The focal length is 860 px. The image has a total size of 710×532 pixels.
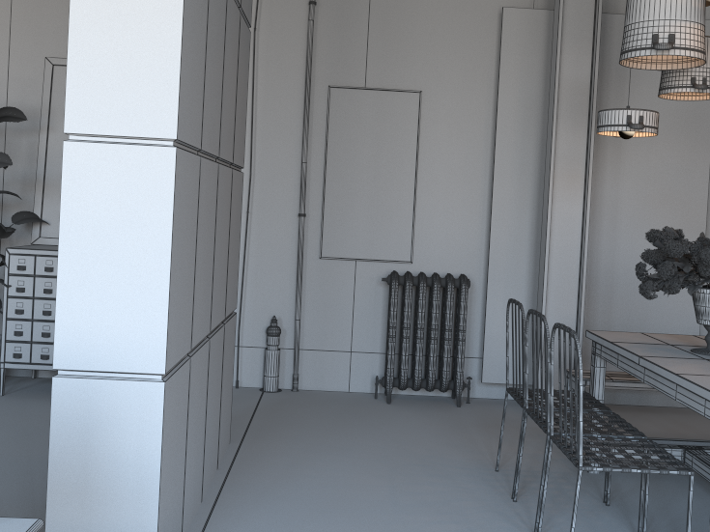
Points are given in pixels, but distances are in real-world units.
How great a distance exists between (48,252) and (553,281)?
138 inches

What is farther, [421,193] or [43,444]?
[421,193]

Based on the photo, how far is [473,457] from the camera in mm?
5065

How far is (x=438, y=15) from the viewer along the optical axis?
6519 millimetres

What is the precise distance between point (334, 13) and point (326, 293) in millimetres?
2156

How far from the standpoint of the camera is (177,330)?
10.5 ft

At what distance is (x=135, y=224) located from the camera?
2.98 m

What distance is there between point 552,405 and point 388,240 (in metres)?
3.03

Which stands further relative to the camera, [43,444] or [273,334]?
[273,334]

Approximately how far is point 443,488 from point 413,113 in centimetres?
312

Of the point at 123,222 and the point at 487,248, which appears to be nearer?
the point at 123,222

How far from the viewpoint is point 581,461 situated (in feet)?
10.9

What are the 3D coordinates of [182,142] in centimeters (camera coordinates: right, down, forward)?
(-62, -45, 308)

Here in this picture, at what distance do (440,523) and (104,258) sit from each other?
199 cm

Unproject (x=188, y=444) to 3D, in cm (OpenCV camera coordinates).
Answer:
(-69, 74, 361)

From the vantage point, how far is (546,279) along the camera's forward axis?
5969 millimetres

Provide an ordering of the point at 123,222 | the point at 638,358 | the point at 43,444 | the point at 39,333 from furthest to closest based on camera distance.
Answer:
the point at 39,333
the point at 43,444
the point at 638,358
the point at 123,222

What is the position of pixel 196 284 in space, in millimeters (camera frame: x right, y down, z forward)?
(-655, 75, 3563)

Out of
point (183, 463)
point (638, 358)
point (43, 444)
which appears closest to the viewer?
point (183, 463)

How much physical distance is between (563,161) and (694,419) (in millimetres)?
2167

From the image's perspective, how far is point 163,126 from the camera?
9.72ft

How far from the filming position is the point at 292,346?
21.9 ft

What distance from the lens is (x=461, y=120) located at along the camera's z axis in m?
6.57
